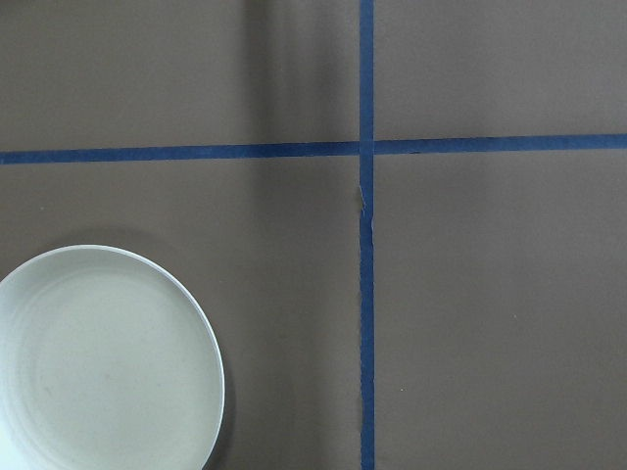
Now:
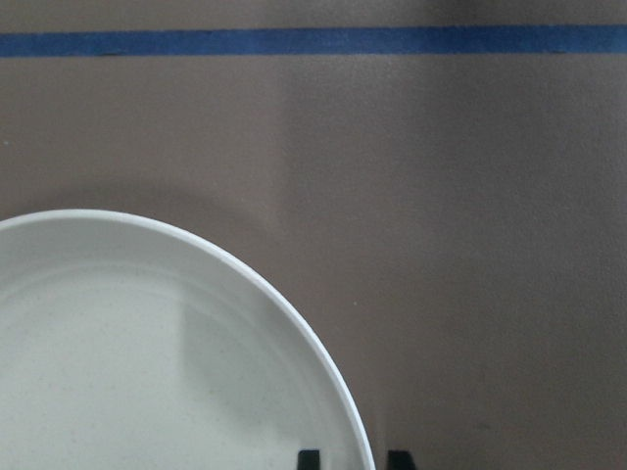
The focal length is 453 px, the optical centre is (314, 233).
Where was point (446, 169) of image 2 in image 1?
[260, 214]
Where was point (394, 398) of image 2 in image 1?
[241, 326]
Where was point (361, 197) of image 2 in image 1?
[221, 229]
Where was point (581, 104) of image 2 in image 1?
[321, 181]
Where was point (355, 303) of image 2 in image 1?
[220, 281]
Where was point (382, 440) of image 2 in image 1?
[236, 346]
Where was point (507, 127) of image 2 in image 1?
[288, 193]
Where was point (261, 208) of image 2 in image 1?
[173, 236]
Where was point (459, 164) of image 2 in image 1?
[267, 211]
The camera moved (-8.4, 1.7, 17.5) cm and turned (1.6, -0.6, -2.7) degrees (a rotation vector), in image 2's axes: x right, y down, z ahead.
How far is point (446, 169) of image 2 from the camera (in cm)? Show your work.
Match in image 1: (260, 214)
Lens distortion: small
Without the rotation = (260, 214) rotated by (-1.6, 0.6, 2.7) degrees = (266, 224)
Shift in x = 266 - 446 = -180 px
Pixels from centre = 266 - 314 = -48 px
Depth = (focal length · move right - pixels from centre · move ahead) / shift = (453 · (-8.4) - (-48) · 17.5) / (-180) = (-3805.2 - (-840)) / (-180) = -2965.2 / (-180) = 16.5 cm
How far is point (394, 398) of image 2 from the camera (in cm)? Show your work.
Match in image 1: (241, 326)
Lens distortion: small
Without the rotation = (241, 326) rotated by (-1.6, 0.6, 2.7) degrees = (241, 336)
Shift in x = 241 - 394 = -153 px
Pixels from centre = 241 - 314 = -73 px
Depth = (focal length · move right - pixels from centre · move ahead) / shift = (453 · (-8.4) - (-73) · 17.5) / (-153) = (-3805.2 - (-1277.5)) / (-153) = -2527.7 / (-153) = 16.5 cm
